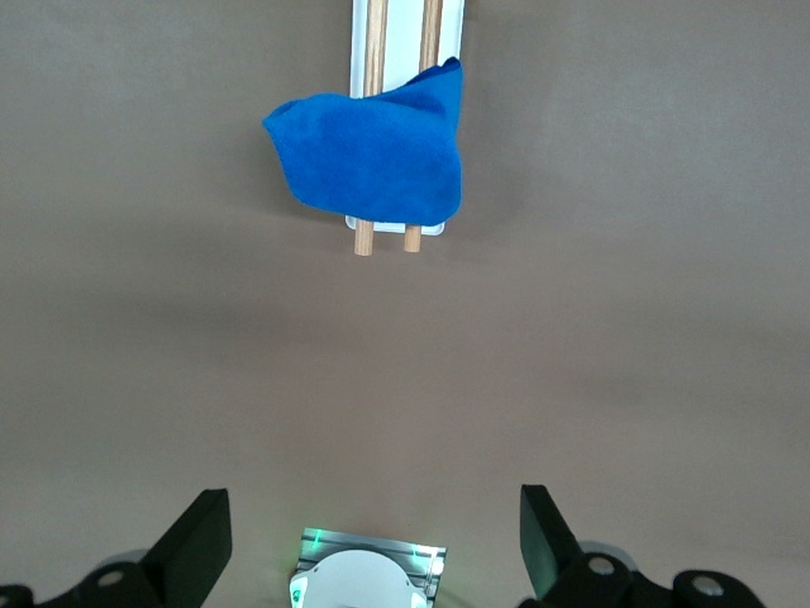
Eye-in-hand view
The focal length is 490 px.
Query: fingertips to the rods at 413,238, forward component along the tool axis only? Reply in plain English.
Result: Something like 280mm.
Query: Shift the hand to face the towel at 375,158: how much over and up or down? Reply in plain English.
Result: Shift it 14mm left and 154mm up.
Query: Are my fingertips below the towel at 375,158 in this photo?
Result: Yes.
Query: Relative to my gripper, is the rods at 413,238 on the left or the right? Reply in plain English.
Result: Right for the rods at 413,238.
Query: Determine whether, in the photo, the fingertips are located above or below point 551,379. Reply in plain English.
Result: The fingertips appear below point 551,379 in the photo.
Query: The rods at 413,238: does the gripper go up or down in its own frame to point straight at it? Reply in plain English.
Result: Move the gripper up.
